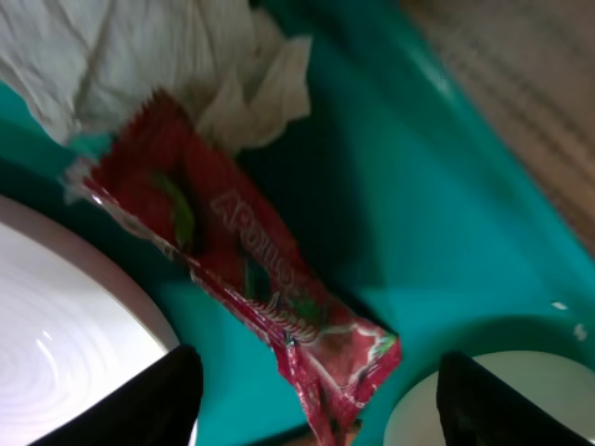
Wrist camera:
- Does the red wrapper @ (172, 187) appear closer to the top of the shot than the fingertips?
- Yep.
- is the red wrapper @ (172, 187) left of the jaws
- Yep.
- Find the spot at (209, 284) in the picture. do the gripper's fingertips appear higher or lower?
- Lower.
